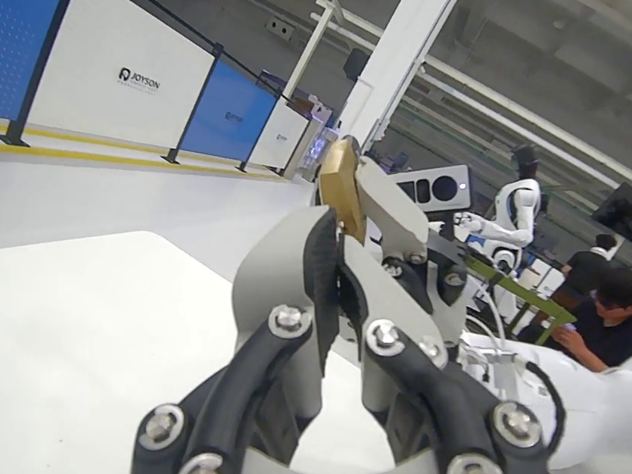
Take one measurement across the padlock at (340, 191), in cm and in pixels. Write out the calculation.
Actual span ≈ 1.6 cm
Edges: (316, 194), (357, 190)
Span in the image = √((357 − 316)² + (194 − 190)²) = 41 px
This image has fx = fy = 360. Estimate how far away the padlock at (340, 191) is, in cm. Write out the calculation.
Distance from the camera = focal length × actual span ÷ span in the image = 360 × 1.6 ÷ 41 = 14.0 cm
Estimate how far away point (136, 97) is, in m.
2.700
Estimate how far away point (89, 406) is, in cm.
32.2
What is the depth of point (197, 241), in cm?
224.1
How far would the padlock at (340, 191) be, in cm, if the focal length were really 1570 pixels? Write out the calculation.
Distance from the camera = focal length × actual span ÷ span in the image = 1570 × 1.6 ÷ 41 = 61.3 cm
